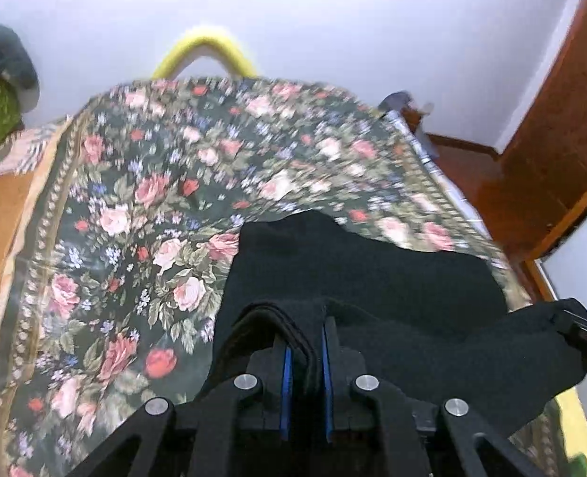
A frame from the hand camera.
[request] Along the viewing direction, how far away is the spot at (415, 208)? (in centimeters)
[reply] It's 37.7cm away.
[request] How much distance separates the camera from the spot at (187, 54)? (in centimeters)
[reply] 103.6cm from the camera.
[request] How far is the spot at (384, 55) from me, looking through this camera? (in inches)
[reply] Roughly 48.7in from the viewpoint.
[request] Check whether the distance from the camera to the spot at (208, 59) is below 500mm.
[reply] no
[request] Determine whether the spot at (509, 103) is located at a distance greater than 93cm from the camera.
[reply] yes
